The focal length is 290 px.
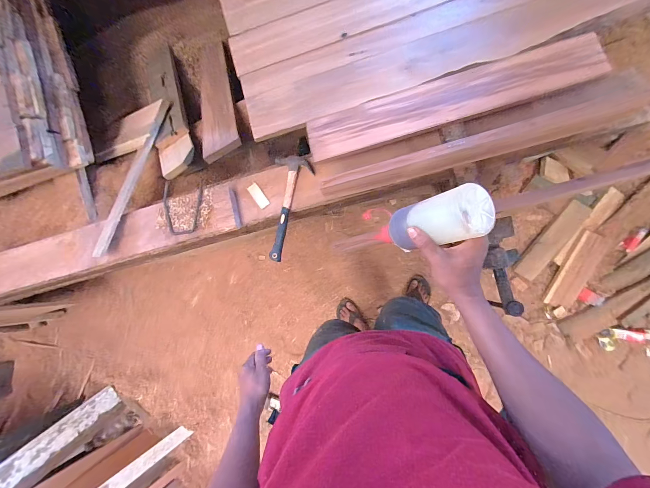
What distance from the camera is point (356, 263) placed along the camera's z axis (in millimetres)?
1524

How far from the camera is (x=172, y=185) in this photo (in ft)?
3.339

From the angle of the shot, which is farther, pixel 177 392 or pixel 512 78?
pixel 177 392

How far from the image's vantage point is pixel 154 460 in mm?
1379

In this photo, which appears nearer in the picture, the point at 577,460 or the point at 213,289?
the point at 577,460

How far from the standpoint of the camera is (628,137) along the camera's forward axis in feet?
3.980

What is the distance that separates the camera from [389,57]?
0.687 m

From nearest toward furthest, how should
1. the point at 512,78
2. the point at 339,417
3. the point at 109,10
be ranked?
1. the point at 339,417
2. the point at 512,78
3. the point at 109,10

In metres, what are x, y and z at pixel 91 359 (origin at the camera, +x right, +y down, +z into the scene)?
(-1.385, 0.683, 1.705)

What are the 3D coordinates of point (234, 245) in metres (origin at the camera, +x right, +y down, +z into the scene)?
(-0.506, 0.009, 1.615)

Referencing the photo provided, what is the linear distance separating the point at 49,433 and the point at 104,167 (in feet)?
4.149

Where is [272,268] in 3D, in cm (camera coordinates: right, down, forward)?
(-27.9, 13.3, 153.9)

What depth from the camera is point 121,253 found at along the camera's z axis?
861 mm

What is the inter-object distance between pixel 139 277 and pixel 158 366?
1.755 ft

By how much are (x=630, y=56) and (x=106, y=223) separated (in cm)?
192.3

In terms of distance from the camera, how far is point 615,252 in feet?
4.459

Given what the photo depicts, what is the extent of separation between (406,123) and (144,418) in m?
1.958

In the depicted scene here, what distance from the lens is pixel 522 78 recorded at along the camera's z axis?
65.4 centimetres

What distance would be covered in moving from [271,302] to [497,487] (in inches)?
55.88

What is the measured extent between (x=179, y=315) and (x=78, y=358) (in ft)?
2.234

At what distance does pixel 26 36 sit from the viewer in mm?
903

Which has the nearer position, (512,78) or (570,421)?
(570,421)

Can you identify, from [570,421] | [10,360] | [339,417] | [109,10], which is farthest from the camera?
[10,360]
